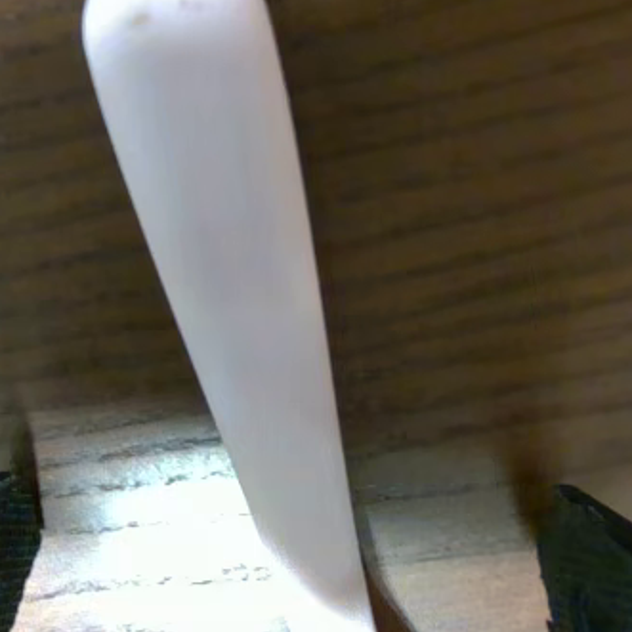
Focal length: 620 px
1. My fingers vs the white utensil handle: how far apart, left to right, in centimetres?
left 1.2 centimeters
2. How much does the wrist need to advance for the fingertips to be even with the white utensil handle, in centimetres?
around 0.8 centimeters
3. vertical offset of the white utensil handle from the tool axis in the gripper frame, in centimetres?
up 7.1 centimeters
